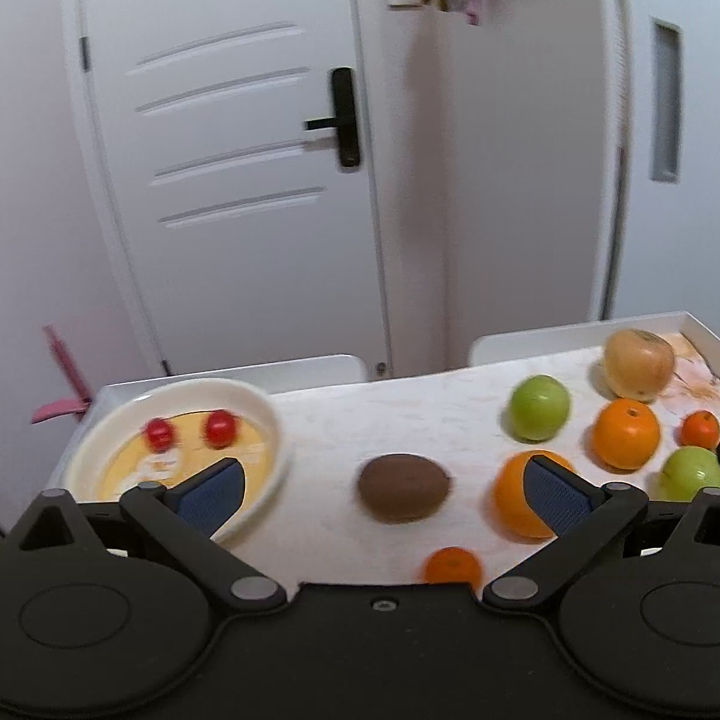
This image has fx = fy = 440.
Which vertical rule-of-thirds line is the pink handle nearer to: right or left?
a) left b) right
a
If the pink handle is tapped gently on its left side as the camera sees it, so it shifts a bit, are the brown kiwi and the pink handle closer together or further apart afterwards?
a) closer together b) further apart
a
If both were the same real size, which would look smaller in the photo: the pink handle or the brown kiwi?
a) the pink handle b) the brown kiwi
a
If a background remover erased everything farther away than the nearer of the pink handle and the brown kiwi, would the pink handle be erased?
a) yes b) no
a
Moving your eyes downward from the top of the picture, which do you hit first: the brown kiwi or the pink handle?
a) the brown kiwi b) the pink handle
b
